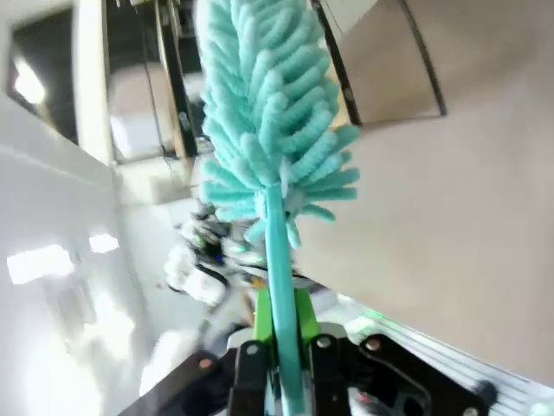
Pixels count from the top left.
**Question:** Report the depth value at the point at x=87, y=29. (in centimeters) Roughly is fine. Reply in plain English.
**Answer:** The distance from the camera to the point at x=87, y=29 is 464cm.

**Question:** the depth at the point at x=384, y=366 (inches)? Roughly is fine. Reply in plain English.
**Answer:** In this image, the depth of the point at x=384, y=366 is roughly 3in.

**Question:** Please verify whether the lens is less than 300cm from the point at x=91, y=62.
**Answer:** no

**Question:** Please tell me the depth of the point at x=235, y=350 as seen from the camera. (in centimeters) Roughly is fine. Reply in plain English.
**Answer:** The z-distance from the camera to the point at x=235, y=350 is 10cm.

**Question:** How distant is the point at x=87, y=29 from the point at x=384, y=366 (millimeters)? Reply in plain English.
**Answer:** Going straight from the point at x=384, y=366 to the point at x=87, y=29 covers 7037mm.

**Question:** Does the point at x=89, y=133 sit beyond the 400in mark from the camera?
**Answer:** no

